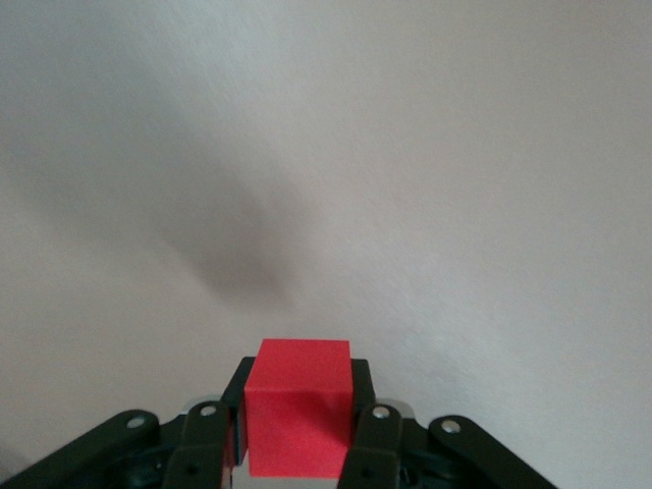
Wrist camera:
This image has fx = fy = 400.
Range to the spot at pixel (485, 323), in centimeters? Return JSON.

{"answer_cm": 23.6}

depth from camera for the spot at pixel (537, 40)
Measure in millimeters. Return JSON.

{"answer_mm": 212}

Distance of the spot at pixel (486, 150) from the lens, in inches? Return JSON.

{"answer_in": 8.7}

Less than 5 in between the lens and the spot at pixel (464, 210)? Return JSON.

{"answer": false}

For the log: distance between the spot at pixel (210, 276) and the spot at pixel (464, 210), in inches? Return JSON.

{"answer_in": 5.9}

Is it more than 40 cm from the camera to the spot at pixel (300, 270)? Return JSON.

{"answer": false}

